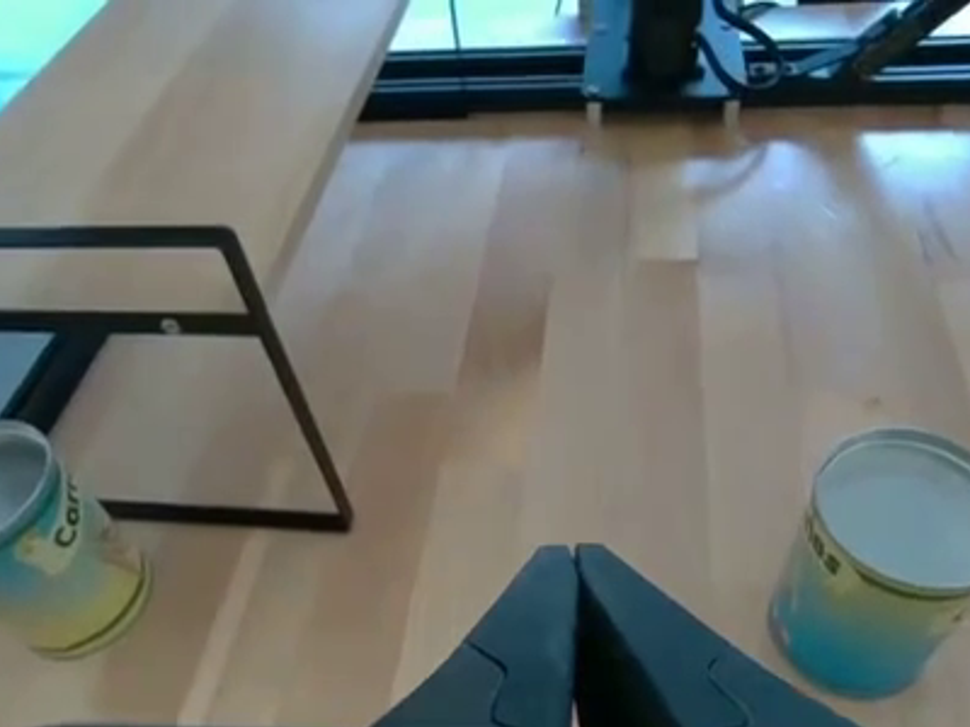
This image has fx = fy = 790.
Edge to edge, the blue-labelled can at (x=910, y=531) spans 6.3 cm.
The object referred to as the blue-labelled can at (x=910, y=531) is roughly 11.0 cm long.
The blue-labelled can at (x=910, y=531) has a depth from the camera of 27.0 cm.
